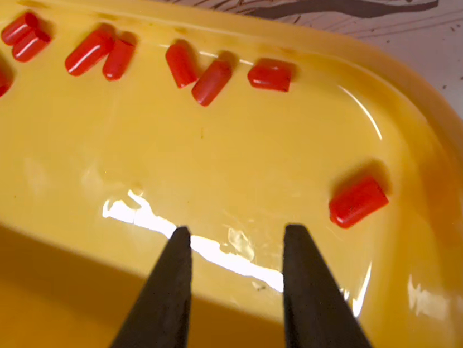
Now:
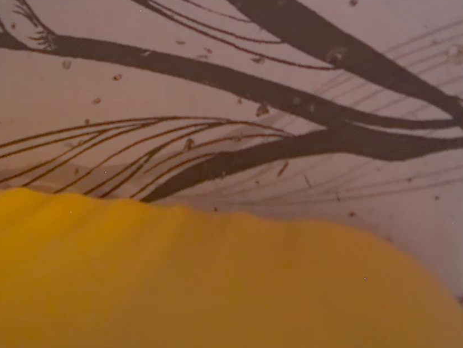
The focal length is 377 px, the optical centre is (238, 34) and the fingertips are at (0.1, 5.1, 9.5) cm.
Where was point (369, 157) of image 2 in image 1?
[350, 15]
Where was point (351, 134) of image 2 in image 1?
[340, 0]
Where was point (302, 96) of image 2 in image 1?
out of view
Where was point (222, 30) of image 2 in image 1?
out of view
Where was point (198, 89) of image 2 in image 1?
out of view
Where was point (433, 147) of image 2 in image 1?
[388, 11]
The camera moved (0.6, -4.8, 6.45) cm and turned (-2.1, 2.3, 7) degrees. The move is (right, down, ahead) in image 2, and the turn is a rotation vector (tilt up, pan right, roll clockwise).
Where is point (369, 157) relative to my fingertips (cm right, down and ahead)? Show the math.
In image 1: (350, 15)
Lens distortion: small
Corrected for the turn = (350, 15) rotated by (2.1, -2.3, -7) degrees = (330, -11)
Shift in y = -11 - 157 = -168 px
Pixels from centre = -11 - 34 = -45 px
Depth = (focal length * move down - pixels from centre * move ahead) / shift = (377 * (-4.8) - (-45) * 6.45) / (-168) = (-1809.6 - (-290.25)) / (-168) = -1519.35 / (-168) = 9.0 cm
Right of the camera: about 3.2 cm
Down from the camera: about 2.8 cm
From the fingertips = (right, down, depth) - fingertips = (3.2, 2.8, 9.0) - (0.1, 5.1, 9.5) = (3.1, -2.3, -0.5) cm
If I closed now, would that point be between the fingertips? no
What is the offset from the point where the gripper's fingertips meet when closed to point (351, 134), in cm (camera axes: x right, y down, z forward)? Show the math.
In image 1: (340, 0)
Lens distortion: small
Corrected for the turn = (340, 0) rotated by (2.1, -2.3, -7) degrees = (319, -25)
Shift in y = -25 - 134 = -159 px
Pixels from centre = -25 - 34 = -59 px
Depth = (focal length * move down - pixels from centre * move ahead) / shift = (377 * (-4.8) - (-59) * 6.45) / (-159) = (-1809.6 - (-380.55)) / (-159) = -1429.05 / (-159) = 9.0 cm
Right of the camera: about 2.7 cm
Down from the camera: about 2.2 cm
From the fingertips = (right, down, depth) - fingertips = (2.7, 2.2, 9.0) - (0.1, 5.1, 9.5) = (2.6, -2.9, -0.5) cm
If I closed now, would that point be between the fingertips? no
